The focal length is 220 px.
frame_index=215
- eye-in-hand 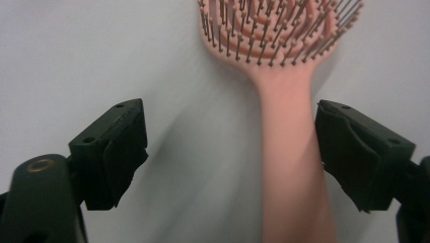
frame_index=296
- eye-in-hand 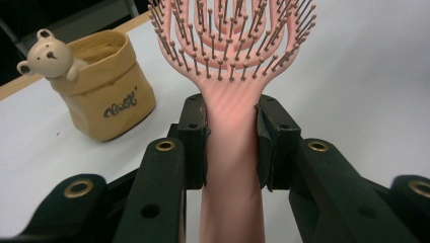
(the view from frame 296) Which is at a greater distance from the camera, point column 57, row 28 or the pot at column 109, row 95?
The farther one is point column 57, row 28.

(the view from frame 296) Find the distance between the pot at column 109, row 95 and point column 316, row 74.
Around 21.4 cm.

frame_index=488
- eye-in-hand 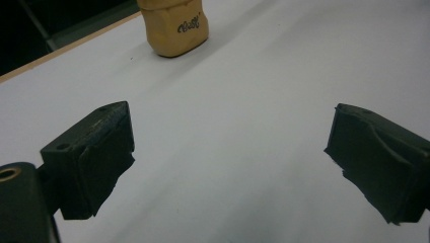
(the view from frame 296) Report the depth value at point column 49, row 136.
24.1 cm or so.

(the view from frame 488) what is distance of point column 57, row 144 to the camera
It's 6.5 cm away.

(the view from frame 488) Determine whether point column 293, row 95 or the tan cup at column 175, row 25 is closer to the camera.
point column 293, row 95

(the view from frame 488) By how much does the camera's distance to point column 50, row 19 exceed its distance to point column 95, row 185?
The gap is 133.1 cm.

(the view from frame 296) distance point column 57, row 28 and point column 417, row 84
Straight line: 180.6 cm.

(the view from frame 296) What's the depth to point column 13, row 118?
It's about 27.5 cm away.

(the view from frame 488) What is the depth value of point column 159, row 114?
Close to 21.0 cm.

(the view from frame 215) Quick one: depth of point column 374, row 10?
It's 12.1 cm away.

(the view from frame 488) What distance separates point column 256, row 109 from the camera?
Looks like 19.4 cm.

